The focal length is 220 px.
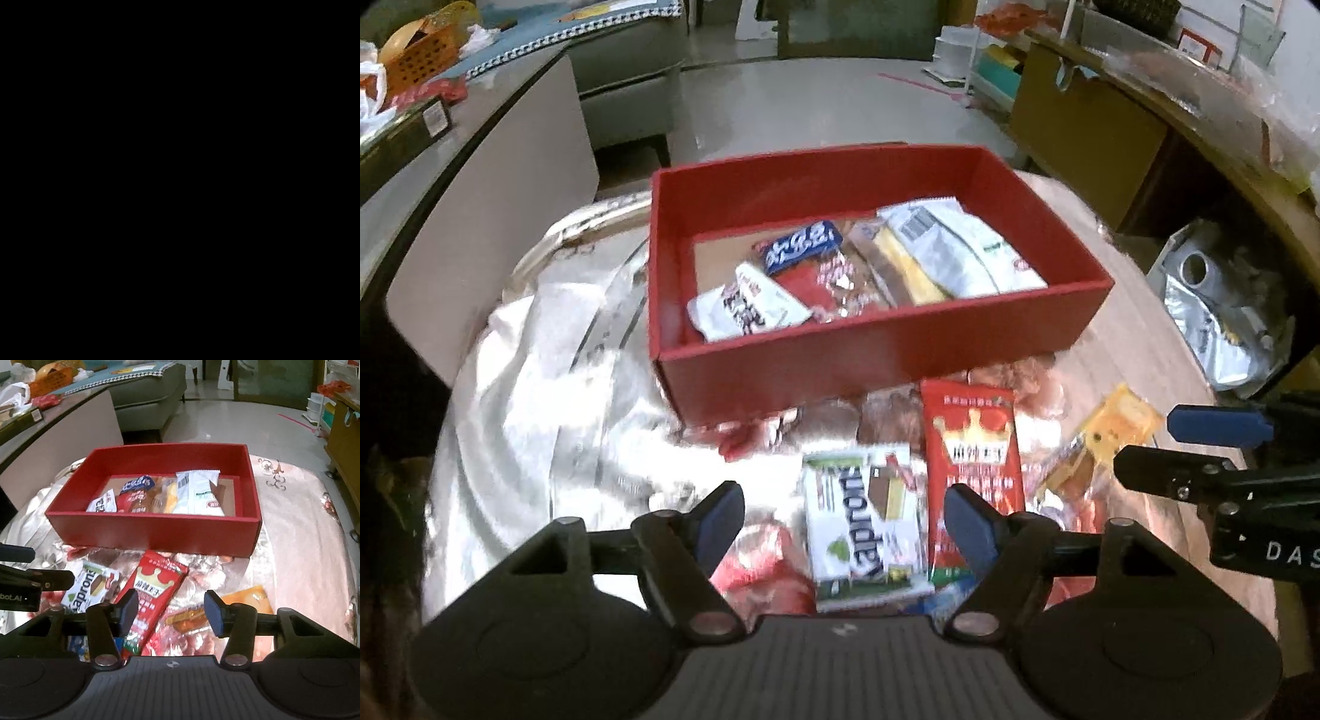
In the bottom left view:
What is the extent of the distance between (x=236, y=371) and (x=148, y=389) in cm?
120.9

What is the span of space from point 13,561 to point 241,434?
1.233 m

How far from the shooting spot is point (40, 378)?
777mm

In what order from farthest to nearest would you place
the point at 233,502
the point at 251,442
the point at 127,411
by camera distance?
the point at 251,442 > the point at 127,411 > the point at 233,502

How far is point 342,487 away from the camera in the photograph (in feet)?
2.478

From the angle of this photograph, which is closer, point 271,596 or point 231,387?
point 271,596

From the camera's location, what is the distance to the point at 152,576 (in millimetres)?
263

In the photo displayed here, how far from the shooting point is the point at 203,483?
293 millimetres

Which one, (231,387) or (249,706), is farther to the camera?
(231,387)

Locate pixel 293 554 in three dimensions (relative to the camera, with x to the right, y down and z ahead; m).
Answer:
(0.156, 0.019, 0.275)

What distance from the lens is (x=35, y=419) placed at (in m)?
0.440

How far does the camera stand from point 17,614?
0.247 metres

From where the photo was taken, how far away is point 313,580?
24.9 centimetres

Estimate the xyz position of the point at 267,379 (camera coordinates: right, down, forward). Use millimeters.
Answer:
(739, -1335, 1370)

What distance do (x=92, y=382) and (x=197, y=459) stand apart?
78.9 cm

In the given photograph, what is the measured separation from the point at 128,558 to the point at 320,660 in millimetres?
270

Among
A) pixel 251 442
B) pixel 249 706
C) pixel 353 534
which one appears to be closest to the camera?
pixel 249 706

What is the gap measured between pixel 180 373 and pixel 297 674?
143.5 centimetres

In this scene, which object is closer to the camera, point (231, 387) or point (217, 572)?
point (217, 572)

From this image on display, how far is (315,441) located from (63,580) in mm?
1409

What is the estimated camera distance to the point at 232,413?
1.337 meters

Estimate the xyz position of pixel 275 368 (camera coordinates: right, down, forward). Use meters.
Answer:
(0.788, -1.399, 1.264)

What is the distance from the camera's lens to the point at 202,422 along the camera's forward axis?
1252 mm
